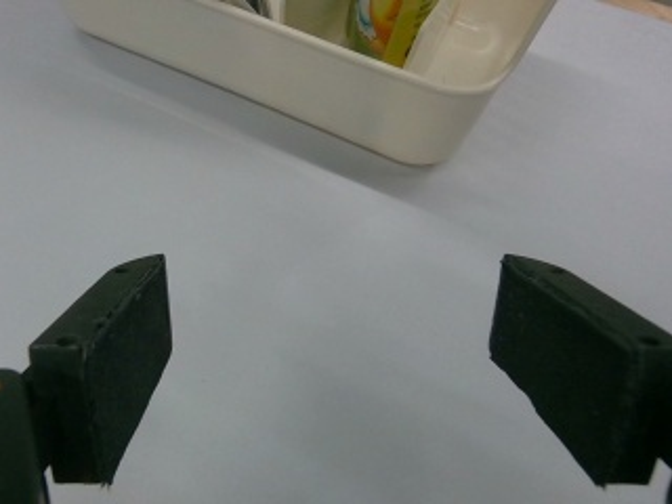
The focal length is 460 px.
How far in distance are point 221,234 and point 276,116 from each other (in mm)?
72

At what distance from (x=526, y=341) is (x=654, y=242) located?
155 mm

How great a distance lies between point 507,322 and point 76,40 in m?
0.248

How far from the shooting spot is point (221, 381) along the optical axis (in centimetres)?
14.5

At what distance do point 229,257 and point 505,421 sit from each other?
0.110 metres

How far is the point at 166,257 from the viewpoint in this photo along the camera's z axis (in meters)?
0.167

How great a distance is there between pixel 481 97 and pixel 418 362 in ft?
0.315

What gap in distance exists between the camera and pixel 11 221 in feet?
0.539

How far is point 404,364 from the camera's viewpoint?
0.159 meters

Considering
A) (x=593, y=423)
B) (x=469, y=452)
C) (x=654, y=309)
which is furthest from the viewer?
(x=654, y=309)

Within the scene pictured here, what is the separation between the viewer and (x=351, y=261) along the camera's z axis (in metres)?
0.178

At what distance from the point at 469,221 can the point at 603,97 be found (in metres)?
0.129

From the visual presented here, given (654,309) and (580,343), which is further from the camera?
(654,309)

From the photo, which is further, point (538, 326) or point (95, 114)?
point (95, 114)

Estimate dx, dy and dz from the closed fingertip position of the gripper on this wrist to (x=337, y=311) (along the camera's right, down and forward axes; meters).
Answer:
(0.002, 0.015, 0.053)

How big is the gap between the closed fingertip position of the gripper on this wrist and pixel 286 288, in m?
0.057

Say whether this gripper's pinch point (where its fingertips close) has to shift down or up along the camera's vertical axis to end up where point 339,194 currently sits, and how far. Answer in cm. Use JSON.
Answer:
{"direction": "up", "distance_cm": 3.1}

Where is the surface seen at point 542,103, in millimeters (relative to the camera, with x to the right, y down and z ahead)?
(107, -77, 248)

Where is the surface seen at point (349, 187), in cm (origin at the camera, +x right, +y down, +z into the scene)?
(0.5, -2.7, 19.8)

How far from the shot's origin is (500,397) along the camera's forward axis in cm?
15.8

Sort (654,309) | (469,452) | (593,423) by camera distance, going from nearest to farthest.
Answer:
1. (593,423)
2. (469,452)
3. (654,309)

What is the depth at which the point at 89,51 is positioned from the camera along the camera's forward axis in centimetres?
22.3

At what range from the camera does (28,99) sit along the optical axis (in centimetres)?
19.9

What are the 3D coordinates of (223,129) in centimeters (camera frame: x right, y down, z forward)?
(-5.2, -5.7, 20.6)

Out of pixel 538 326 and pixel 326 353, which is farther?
pixel 326 353

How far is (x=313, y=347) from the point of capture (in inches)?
6.16

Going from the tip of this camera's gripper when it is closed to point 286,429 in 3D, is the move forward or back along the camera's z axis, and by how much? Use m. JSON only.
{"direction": "forward", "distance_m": 0.028}
